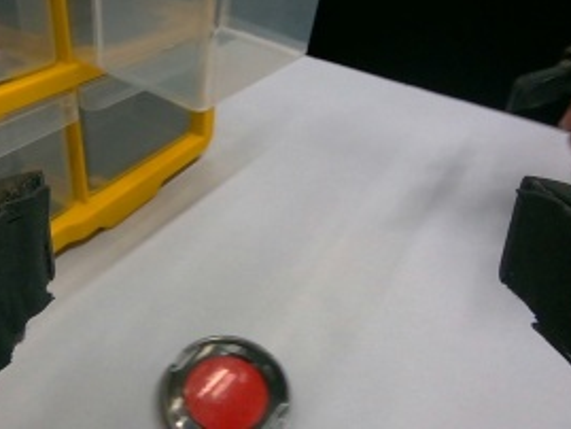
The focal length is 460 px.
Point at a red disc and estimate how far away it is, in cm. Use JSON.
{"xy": [226, 389], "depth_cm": 22.3}
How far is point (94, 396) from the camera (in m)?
0.223
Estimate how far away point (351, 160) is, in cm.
42.2
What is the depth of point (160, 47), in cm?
21.3
